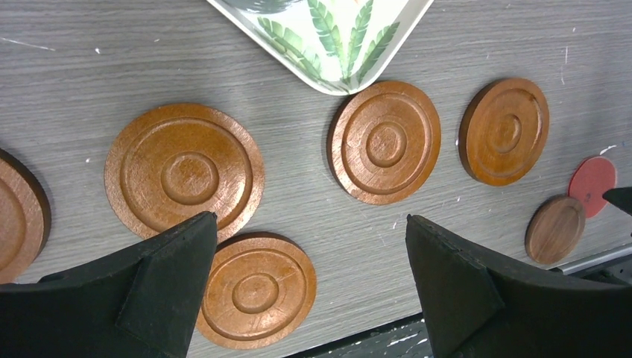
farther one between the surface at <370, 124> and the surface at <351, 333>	The surface at <351, 333>.
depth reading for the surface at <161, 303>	3.8 inches.
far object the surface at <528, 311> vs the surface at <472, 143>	The surface at <472, 143>.
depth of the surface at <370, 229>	12.2 inches.
